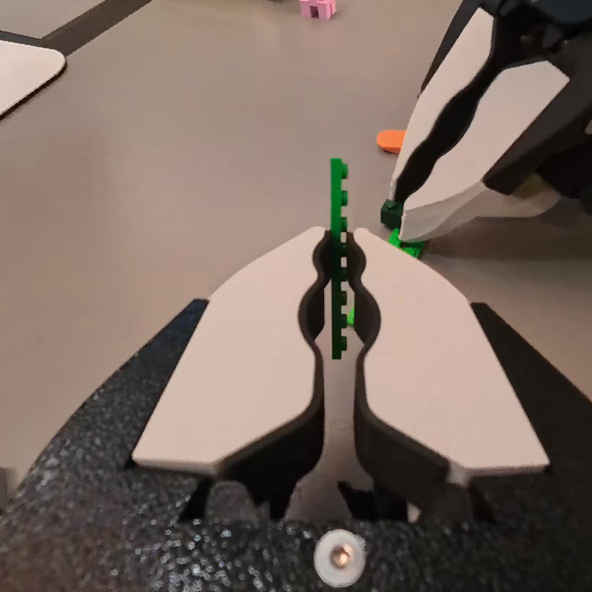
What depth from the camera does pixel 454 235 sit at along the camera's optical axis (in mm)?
199

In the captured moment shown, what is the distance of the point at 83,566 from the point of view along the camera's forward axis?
0.058 meters

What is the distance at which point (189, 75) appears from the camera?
0.310 m

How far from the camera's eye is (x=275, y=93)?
0.283 metres

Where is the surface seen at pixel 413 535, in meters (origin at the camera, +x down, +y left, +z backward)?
(0.029, -0.015, -0.053)

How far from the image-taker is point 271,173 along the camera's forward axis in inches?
9.49

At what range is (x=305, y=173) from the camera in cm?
23.7

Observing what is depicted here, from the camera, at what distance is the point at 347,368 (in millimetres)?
173

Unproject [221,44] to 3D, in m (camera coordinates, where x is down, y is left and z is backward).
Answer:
(-0.202, 0.056, -0.328)

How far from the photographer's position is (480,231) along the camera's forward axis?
197mm

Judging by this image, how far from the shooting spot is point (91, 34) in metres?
0.367

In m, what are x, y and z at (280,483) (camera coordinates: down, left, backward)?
(0.031, 0.002, -0.076)
